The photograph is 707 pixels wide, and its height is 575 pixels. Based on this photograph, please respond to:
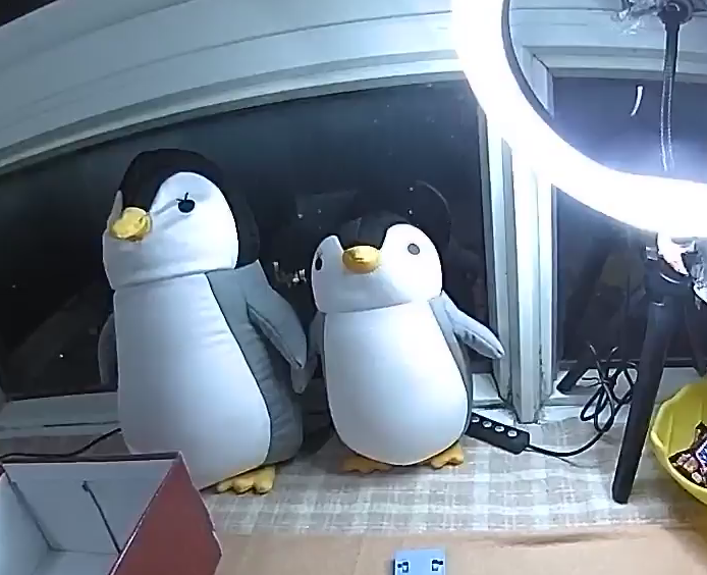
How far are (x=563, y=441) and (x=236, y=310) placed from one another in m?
0.309

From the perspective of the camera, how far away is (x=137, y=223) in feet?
1.603

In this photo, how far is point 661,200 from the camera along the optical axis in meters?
0.390

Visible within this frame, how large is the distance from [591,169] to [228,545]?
15.74 inches

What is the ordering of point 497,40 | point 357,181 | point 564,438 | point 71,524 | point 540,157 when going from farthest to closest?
point 357,181, point 564,438, point 71,524, point 540,157, point 497,40

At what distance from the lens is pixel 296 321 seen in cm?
54.2

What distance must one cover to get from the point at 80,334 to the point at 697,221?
0.652 m

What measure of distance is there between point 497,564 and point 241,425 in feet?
0.796

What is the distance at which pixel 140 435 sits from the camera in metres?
0.539

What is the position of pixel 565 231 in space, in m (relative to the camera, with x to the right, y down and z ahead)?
(0.182, -0.053, 0.529)

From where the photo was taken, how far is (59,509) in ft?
1.547

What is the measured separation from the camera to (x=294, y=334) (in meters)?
0.534

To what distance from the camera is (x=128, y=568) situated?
33.6 centimetres

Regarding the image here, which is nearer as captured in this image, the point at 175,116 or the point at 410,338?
the point at 410,338

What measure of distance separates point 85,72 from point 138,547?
40.6cm

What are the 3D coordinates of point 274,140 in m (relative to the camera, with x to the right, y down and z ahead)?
(-0.075, -0.139, 0.575)

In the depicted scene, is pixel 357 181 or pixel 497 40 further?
pixel 357 181

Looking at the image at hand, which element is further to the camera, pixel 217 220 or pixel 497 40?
pixel 217 220

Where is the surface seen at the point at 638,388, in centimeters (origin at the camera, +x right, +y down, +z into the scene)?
(21.9, 7.3, 44.7)

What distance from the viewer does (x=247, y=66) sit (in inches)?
19.33

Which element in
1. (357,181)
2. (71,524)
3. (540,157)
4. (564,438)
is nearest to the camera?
(540,157)

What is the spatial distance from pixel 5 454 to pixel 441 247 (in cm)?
55.8

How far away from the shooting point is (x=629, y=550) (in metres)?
0.393
